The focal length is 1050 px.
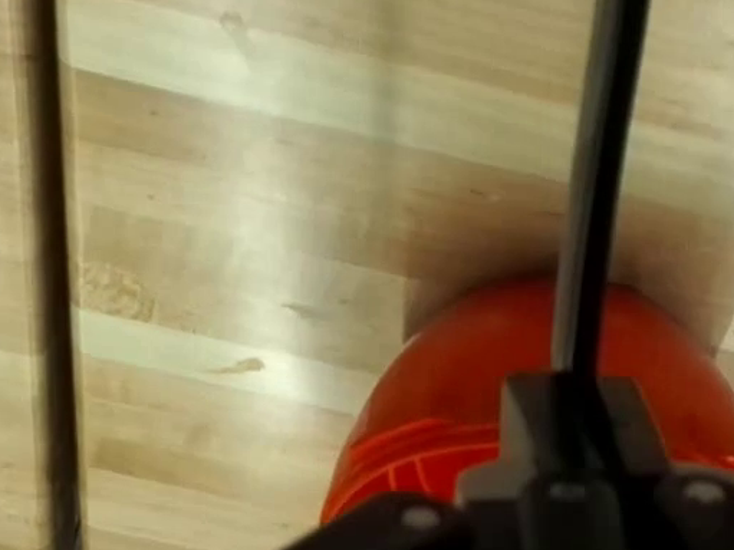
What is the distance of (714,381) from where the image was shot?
12.37 inches

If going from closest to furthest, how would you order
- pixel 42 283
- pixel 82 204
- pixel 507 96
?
pixel 507 96 → pixel 82 204 → pixel 42 283

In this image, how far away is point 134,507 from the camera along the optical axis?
47.8cm

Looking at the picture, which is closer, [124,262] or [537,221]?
[537,221]

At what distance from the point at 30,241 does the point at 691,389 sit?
0.221 meters

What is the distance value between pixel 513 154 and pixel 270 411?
0.519 feet

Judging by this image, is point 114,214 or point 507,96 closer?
point 507,96

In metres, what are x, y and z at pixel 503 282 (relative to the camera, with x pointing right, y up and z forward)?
(0.044, -0.003, 0.341)

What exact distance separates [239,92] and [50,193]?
0.086 metres

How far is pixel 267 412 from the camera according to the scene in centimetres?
41.2

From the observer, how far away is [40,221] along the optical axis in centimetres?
35.7

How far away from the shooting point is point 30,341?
0.401 m

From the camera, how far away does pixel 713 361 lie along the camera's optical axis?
353 millimetres

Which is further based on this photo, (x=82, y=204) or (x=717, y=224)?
(x=82, y=204)

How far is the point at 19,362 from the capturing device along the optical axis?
41.2 cm

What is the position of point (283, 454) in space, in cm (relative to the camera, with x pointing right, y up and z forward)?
(-3.4, -7.4, 43.1)

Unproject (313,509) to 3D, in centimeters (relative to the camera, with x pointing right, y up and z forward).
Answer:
(-2.3, -10.3, 45.7)

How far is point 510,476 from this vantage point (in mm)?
149

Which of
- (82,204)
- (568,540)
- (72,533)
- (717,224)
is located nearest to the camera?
(568,540)

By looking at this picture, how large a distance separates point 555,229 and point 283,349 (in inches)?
4.49

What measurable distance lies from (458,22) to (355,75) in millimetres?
33

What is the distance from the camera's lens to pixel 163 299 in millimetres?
372
